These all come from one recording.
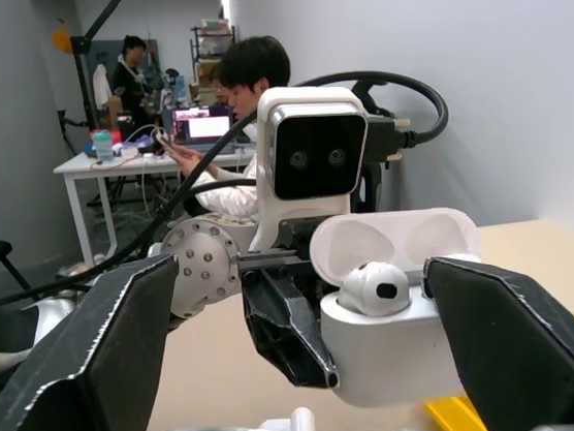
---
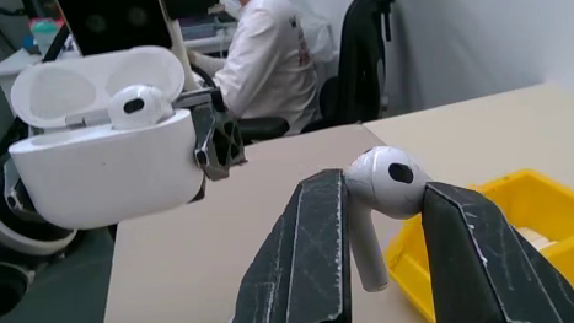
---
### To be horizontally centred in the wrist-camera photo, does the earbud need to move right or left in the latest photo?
right

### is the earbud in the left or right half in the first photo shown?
right

